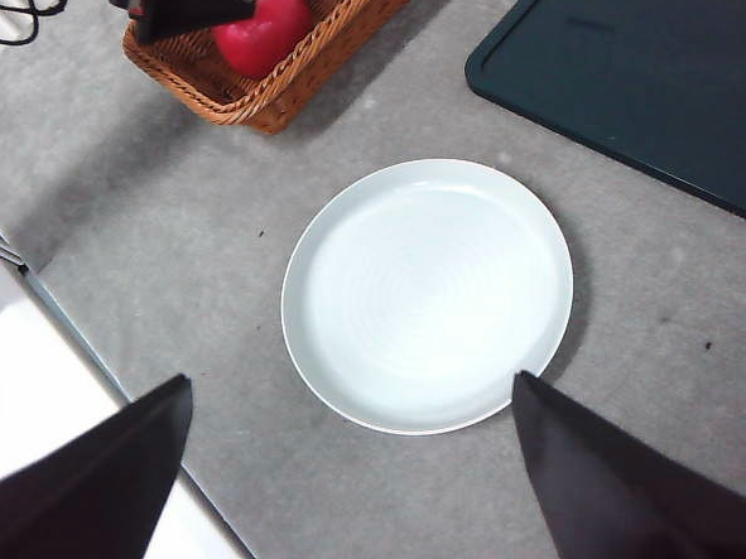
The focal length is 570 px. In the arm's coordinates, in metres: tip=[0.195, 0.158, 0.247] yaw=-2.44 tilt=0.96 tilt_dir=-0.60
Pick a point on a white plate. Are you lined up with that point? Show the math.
White plate: pixel (427, 284)
Going straight down, the gripper lands at: (502, 515)
Offset right in the picture ~ -0.029 m
Offset up in the picture ~ 0.136 m
Picture right, in the arm's axes = (cos(yaw), sin(yaw)) = (cos(-2.44), sin(-2.44)) = (-0.764, -0.645)
Picture up, in the arm's axes = (-sin(yaw), cos(yaw)) = (0.645, -0.764)
Move = offset right * picture right + offset up * picture up = -0.029 * (-0.764, -0.645) + 0.136 * (0.645, -0.764) = (0.110, -0.085) m
Goal = tip + move = (0.195, 0.158) + (0.110, -0.085) = (0.305, 0.073) m
Length of the move = sqrt(0.110**2 + (-0.085)**2) = 0.139 m
Lined up (within 0.02 m)? 0.139 >= 0.02, so no
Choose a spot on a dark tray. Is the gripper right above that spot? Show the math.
Dark tray: pixel (617, 53)
Going straight down, the gripper lands at: (502, 515)
Offset right in the picture ~ 0.118 m
Offset up in the picture ~ 0.287 m
Picture right, in the arm's axes = (cos(yaw), sin(yaw)) = (cos(-2.44), sin(-2.44)) = (-0.764, -0.645)
Picture up, in the arm's axes = (-sin(yaw), cos(yaw)) = (0.645, -0.764)
Move = offset right * picture right + offset up * picture up = 0.118 * (-0.764, -0.645) + 0.287 * (0.645, -0.764) = (0.095, -0.295) m
Goal = tip + move = (0.195, 0.158) + (0.095, -0.295) = (0.290, -0.137) m
Length of the move = sqrt(0.095**2 + (-0.295)**2) = 0.310 m
Lined up (within 0.02 m)? 0.310 >= 0.02, so no
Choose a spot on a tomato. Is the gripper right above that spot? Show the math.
Tomato: pixel (254, 44)
Going straight down, the gripper lands at: (502, 515)
Offset right in the picture ~ -0.137 m
Offset up in the picture ~ 0.331 m
Picture right, in the arm's axes = (cos(yaw), sin(yaw)) = (cos(-2.44), sin(-2.44)) = (-0.764, -0.645)
Picture up, in the arm's axes = (-sin(yaw), cos(yaw)) = (0.645, -0.764)
Move = offset right * picture right + offset up * picture up = -0.137 * (-0.764, -0.645) + 0.331 * (0.645, -0.764) = (0.318, -0.165) m
Goal = tip + move = (0.195, 0.158) + (0.318, -0.165) = (0.513, -0.007) m
Length of the move = sqrt(0.318**2 + (-0.165)**2) = 0.358 m
Lined up (within 0.02 m)? 0.358 >= 0.02, so no
